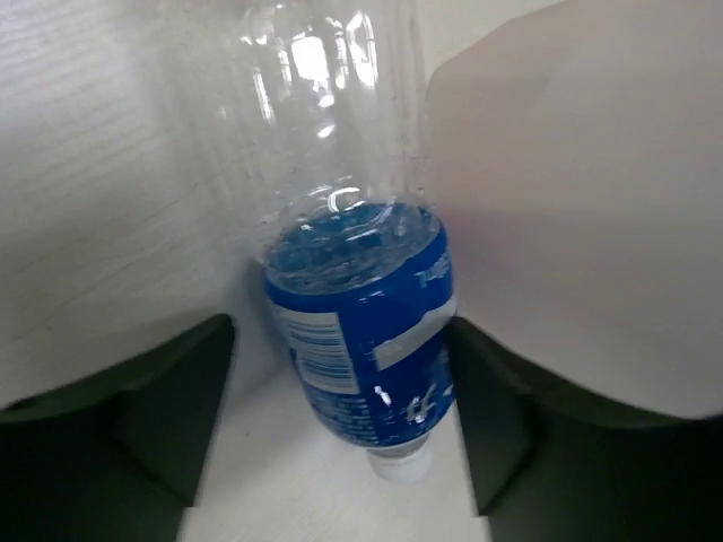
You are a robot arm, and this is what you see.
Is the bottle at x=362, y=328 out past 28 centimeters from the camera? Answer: no
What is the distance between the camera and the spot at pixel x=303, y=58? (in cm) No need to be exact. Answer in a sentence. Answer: The camera sees the spot at pixel x=303, y=58 at a depth of 15 centimeters.
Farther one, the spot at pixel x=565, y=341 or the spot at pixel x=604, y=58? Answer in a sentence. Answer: Looking at the spot at pixel x=565, y=341 and the spot at pixel x=604, y=58, the one further back is the spot at pixel x=565, y=341.
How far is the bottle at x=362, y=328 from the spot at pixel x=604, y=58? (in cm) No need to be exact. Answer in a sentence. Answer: distance from the bottle at x=362, y=328 to the spot at pixel x=604, y=58 is roughly 11 centimeters
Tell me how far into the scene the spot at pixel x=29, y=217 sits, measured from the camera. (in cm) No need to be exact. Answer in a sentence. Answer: The spot at pixel x=29, y=217 lies at roughly 12 centimeters from the camera.
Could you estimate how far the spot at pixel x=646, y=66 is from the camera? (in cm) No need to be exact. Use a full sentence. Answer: The distance between the camera and the spot at pixel x=646, y=66 comes out to 12 centimeters.
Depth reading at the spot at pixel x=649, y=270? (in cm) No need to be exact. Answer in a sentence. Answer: Seen from the camera, the spot at pixel x=649, y=270 lies at a depth of 12 centimeters.
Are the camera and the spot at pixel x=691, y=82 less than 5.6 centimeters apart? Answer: no
